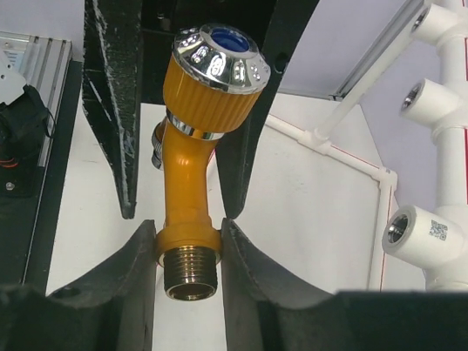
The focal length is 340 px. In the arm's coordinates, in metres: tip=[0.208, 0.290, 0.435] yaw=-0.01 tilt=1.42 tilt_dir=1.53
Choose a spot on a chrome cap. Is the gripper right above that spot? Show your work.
Chrome cap: pixel (216, 54)
Going straight down, the gripper lands at: (190, 229)
Gap right in the picture ≈ -0.003 m
Gap up in the picture ≈ 0.041 m
Picture right, in the arm's axes = (cos(yaw), sin(yaw)) = (cos(-0.01), sin(-0.01)) = (1.000, -0.010)
Picture up, in the arm's axes = (-sin(yaw), cos(yaw)) = (0.010, 1.000)
Move = gap right × picture right + gap up × picture up = -0.003 × (1.000, -0.010) + 0.041 × (0.010, 1.000) = (-0.003, 0.041) m
New position = tip + move = (0.208, 0.290) + (-0.003, 0.041) = (0.205, 0.331) m
Distance to move = √((-0.003)² + 0.041²) = 0.041 m
Lined up (within 0.02 m)? 0.041 ≥ 0.02, so no
